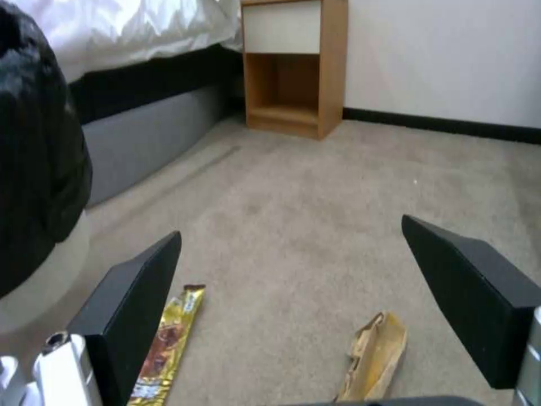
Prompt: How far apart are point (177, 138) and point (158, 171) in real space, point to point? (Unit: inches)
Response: 6 inches.

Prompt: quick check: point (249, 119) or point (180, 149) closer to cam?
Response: Point (180, 149).

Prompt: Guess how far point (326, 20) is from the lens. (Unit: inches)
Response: 43 inches.

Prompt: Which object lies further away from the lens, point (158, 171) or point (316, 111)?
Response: Point (316, 111).

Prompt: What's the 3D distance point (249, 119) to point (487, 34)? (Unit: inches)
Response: 40 inches.

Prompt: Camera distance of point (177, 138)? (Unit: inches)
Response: 44 inches.

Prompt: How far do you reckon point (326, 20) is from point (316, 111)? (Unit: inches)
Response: 12 inches.

